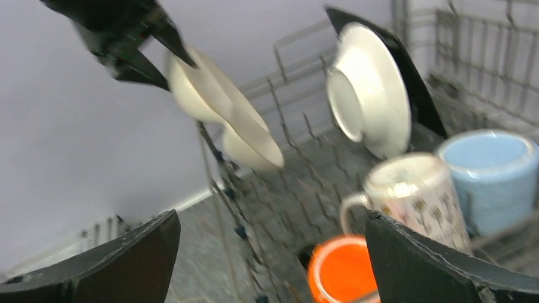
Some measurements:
With y measured upward from the image's bottom edge, which of the orange mug at (341,281) or the flower-patterned white mug at (408,186) comes first when sorting by y descending? Answer: the flower-patterned white mug
Suppose someone pokes the flower-patterned white mug at (408,186) so it slides left in the picture; does it go away from the centre or toward the centre of the frame? Answer: toward the centre
Reading the picture as a north-up map, is the flower-patterned white mug at (408,186) further south than the orange mug at (341,281)? Answer: no
